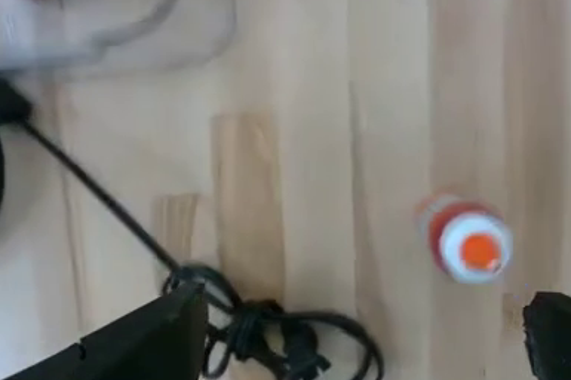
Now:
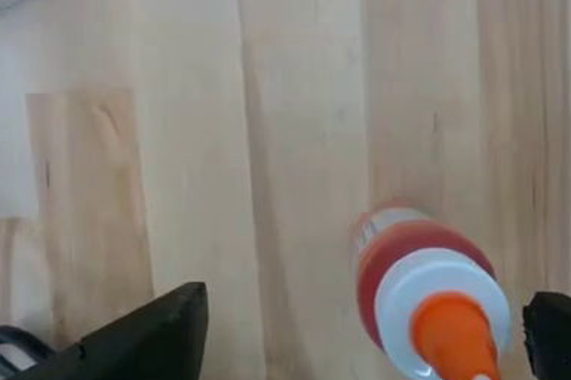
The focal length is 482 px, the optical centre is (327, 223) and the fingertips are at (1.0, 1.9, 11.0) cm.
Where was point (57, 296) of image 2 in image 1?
[220, 246]
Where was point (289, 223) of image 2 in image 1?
[376, 202]
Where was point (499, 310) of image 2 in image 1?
[509, 250]
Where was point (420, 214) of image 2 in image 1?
[463, 198]
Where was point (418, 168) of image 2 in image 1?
[463, 168]
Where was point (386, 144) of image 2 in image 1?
[442, 152]
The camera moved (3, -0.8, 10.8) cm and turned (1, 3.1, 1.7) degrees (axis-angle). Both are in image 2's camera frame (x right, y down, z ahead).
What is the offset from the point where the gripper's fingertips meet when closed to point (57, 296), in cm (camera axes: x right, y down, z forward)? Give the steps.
In image 1: (220, 246)
Lens distortion: small
Corrected for the turn = (220, 246) rotated by (-1, -3.1, -1.7) degrees = (193, 258)
Shift in x = 193 − 57 = 136 px
Pixels from centre = 193 − 327 = -134 px
Depth = (focal length × move right − pixels from centre × move ahead) ÷ shift = (482 × 3 − (-134) × 10.8) ÷ 136 = (1446 − (-1447.2)) ÷ 136 = 2893.2 ÷ 136 = 21.3 cm
Right of the camera ≈ -12.1 cm
Down from the camera ≈ 3.3 cm
From the fingertips = (right, down, depth) − fingertips = (-12.1, 3.3, 21.3) − (1.0, 1.9, 11.0) = (-13.1, 1.4, 10.3) cm
Between the fingers? no
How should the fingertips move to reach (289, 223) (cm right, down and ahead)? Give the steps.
In image 1: (376, 202)
Lens distortion: small
Corrected for the turn = (376, 202) rotated by (-1, -3.1, -1.7) degrees = (349, 209)
Shift in x = 349 − 289 = 60 px
Pixels from centre = 349 − 327 = 22 px
Depth = (focal length × move right − pixels from centre × move ahead) ÷ shift = (482 × 3 − 22 × 10.8) ÷ 60 = (1446 − 237.6) ÷ 60 = 1208.4 ÷ 60 = 20.1 cm
Right of the camera = (x − centre x) × depth ÷ focal length = (289 − 327) × 20.1 ÷ 482 = -1.6 cm
Down from the camera = (y − centre y) × depth ÷ focal length = (223 − 223) × 20.1 ÷ 482 = 0.0 cm
From the fingertips = (right, down, depth) − fingertips = (-1.6, 0.0, 20.1) − (1.0, 1.9, 11.0) = (-2.6, -1.9, 9.1) cm
Between the fingers? no
